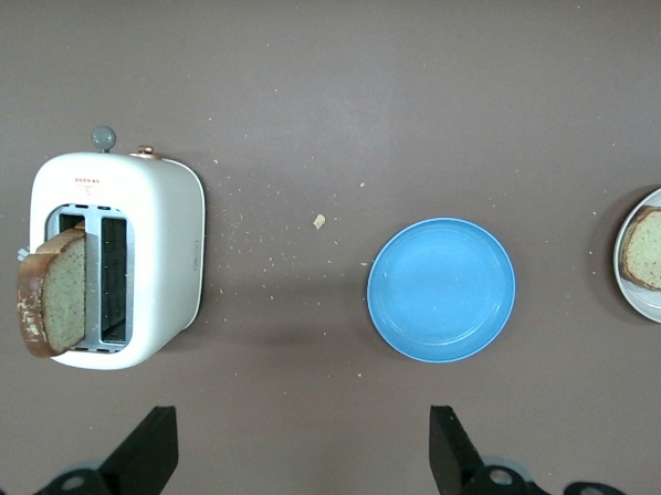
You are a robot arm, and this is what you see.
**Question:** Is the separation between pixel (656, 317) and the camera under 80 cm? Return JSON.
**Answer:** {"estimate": true}

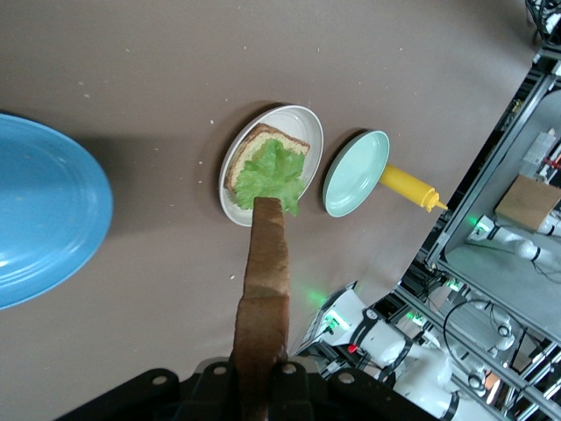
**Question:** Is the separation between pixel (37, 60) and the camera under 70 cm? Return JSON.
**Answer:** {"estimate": true}

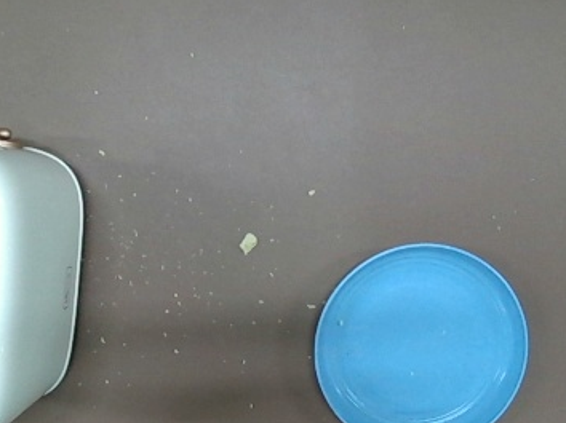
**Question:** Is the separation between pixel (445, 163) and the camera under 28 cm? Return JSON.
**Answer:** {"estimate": false}

